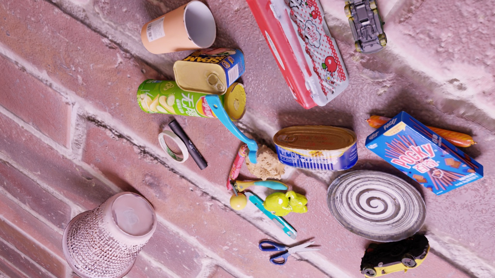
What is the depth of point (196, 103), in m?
0.658
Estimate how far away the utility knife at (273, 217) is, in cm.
82.1
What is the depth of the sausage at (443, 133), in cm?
56.2
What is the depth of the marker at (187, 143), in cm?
80.7
